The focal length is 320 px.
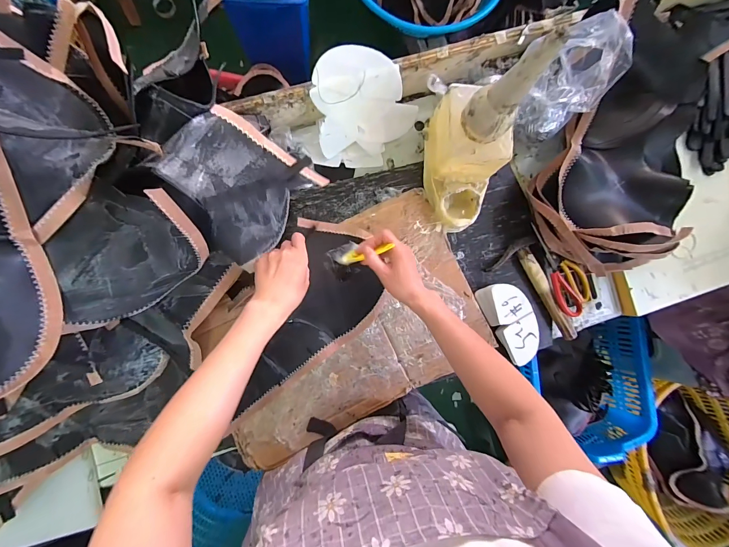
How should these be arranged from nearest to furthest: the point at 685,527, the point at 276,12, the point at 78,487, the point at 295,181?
the point at 295,181
the point at 78,487
the point at 276,12
the point at 685,527

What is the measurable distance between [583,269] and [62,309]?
805 millimetres

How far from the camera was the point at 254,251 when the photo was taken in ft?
1.546

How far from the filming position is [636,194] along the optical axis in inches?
21.37

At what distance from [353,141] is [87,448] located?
68.5 centimetres

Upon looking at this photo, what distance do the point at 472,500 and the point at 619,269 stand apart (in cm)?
56.0

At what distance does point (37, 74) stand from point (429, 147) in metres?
0.521

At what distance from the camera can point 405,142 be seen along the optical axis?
609 millimetres

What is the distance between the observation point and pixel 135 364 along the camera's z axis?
1.668 ft

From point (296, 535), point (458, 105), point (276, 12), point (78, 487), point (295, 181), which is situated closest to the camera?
point (296, 535)

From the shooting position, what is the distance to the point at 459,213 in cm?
55.6

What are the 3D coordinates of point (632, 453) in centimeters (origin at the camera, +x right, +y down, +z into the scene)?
(91.8, 61.6, 110.5)

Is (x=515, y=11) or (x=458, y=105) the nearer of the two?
(x=458, y=105)

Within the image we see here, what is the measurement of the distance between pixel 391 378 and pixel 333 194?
0.343 metres

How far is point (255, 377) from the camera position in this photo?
1.765 feet

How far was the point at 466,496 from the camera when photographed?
0.846ft

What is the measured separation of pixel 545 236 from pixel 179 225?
579mm

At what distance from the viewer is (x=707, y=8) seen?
24.83 inches

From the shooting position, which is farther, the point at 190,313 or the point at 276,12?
the point at 276,12

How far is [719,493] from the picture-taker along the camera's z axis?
1.094m

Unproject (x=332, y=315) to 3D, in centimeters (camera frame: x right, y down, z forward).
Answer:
(-5.6, 7.1, 55.2)

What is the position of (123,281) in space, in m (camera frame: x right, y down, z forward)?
(-0.304, 0.010, 0.407)

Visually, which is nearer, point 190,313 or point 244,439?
point 190,313
